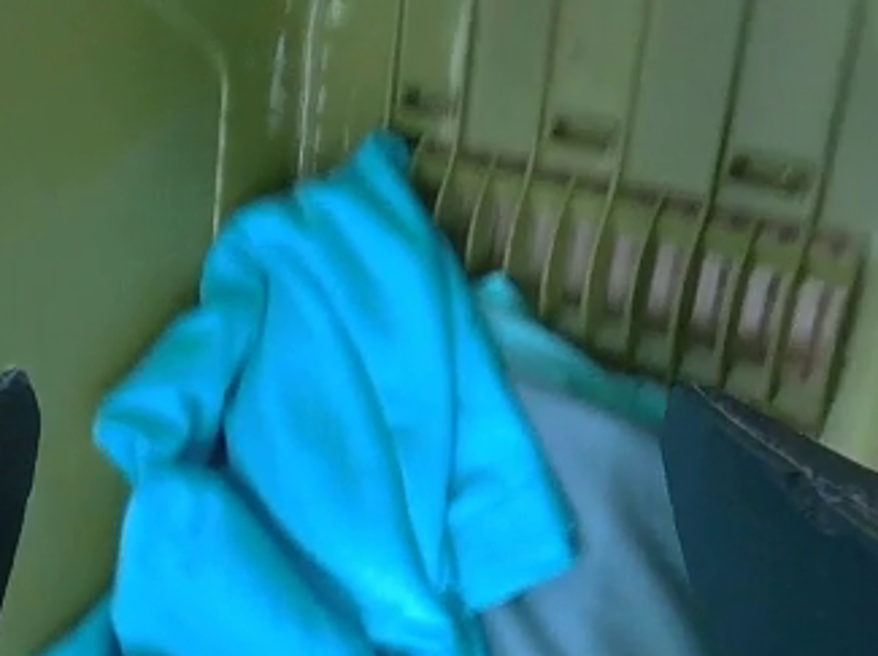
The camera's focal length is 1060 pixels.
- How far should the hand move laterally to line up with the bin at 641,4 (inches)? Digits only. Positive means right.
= 3.4
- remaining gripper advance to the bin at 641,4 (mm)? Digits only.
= 195
